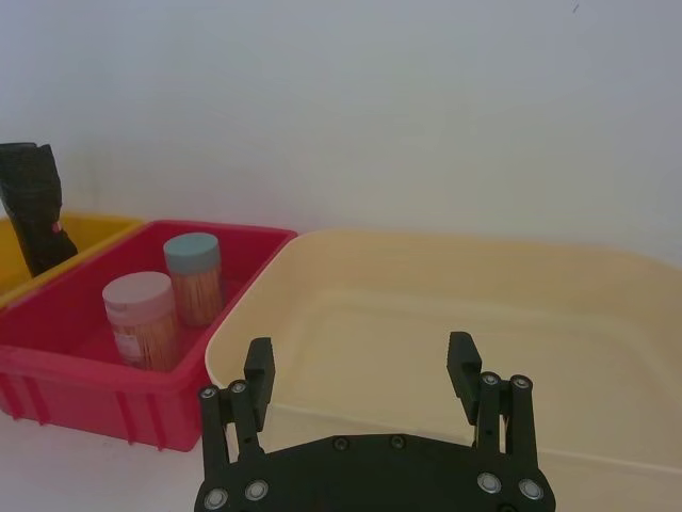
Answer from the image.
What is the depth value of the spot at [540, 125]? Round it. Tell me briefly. Around 38 centimetres.
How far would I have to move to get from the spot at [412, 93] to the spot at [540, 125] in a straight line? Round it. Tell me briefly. About 12 centimetres.
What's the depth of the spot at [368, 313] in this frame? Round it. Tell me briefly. I'd estimate 43 centimetres.
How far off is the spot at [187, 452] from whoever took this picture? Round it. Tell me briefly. Close to 29 centimetres.
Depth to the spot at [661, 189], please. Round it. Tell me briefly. The spot at [661, 189] sits about 37 centimetres away.
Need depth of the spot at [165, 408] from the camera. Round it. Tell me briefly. Around 27 centimetres.
